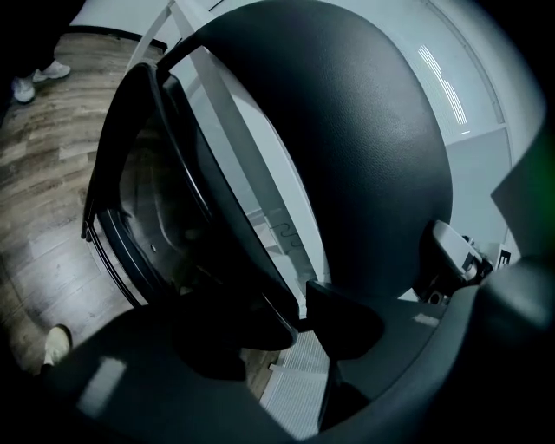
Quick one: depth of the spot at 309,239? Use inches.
~5.8 in.

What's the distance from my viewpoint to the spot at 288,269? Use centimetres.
~19.9 cm.

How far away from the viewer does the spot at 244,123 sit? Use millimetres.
~123 mm.

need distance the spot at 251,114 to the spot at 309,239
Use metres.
~0.153 m.

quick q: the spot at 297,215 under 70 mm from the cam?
No.

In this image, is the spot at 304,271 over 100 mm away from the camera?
Yes.

